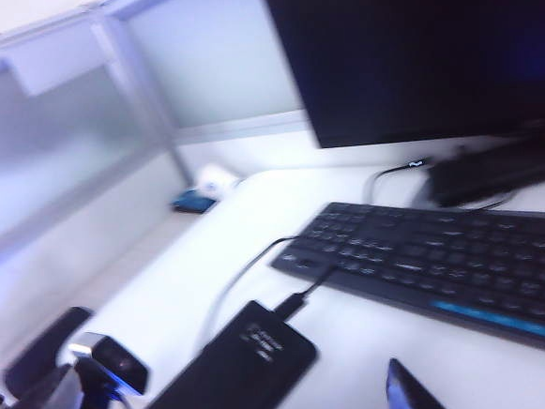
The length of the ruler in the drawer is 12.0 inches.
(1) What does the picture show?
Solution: It shows a white desk with a black keyboard, a dark screen and a black rectangular device attached to a cable.
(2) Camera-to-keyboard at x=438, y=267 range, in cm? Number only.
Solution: 40.2
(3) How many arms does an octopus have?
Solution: Eight arms
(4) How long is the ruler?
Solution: 12.0 inches
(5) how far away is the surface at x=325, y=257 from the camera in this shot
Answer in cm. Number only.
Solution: 48.5
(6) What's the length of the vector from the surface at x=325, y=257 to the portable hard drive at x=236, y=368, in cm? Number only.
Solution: 21.5
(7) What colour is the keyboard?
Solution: The keyboard is black.
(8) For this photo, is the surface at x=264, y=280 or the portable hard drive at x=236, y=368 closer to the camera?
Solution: portable hard drive at x=236, y=368
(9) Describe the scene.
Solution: A white desk holds a black keyboard, a dark screen and a black rectangular device with a cable plugged into it. Pale panels with a light frame stand behind and to the left of the desk. Dark gripper parts show at the bottom edge, and a small blue item and a white item sit blurred in the background.
